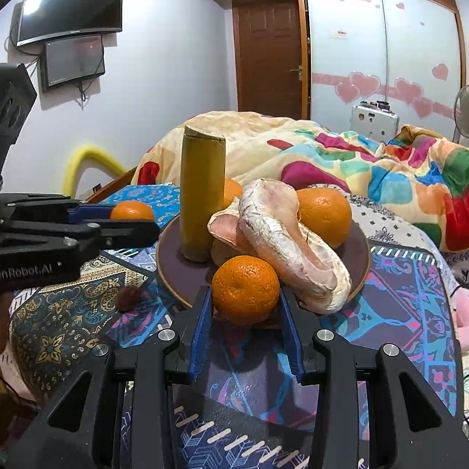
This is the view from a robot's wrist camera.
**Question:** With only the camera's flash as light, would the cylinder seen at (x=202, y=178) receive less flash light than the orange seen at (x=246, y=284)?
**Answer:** Yes.

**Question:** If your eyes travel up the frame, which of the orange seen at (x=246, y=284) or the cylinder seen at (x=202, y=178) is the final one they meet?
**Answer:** The cylinder.

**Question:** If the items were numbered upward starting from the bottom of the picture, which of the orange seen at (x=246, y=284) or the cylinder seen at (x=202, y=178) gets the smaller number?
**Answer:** The orange.

